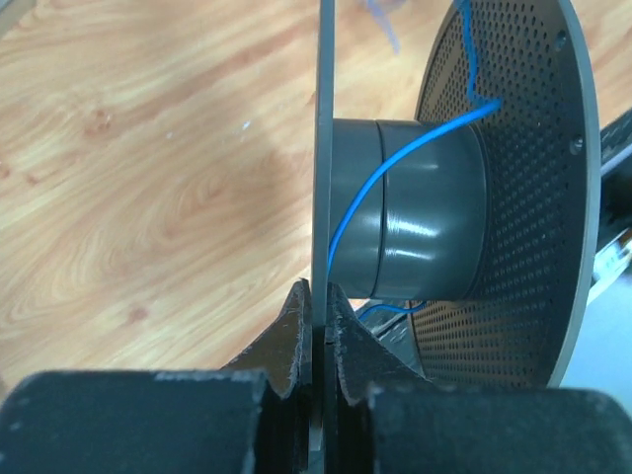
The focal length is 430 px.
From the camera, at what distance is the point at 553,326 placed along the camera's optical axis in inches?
4.44

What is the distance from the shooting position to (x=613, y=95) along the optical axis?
1.749ft

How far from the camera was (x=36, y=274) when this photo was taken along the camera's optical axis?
1.166 ft

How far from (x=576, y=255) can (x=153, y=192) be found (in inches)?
13.73

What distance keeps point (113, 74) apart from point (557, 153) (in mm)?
374

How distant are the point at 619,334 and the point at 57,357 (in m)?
0.623

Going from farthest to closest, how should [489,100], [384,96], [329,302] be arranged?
[384,96]
[489,100]
[329,302]

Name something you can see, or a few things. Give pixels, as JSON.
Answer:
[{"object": "thin blue cable", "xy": [401, 153]}]

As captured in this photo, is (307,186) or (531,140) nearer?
(531,140)

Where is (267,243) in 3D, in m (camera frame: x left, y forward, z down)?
(0.046, 0.409, 0.006)

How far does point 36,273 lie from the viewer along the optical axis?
0.355 metres

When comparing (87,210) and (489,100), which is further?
(87,210)

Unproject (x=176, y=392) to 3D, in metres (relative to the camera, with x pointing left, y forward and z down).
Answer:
(0.011, 0.033, 0.012)

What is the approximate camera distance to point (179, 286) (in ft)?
1.269

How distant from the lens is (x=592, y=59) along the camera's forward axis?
1.717 feet

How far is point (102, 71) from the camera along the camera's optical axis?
1.215 feet

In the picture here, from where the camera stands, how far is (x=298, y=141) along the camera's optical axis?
1.374 ft

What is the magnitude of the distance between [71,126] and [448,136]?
0.330 m
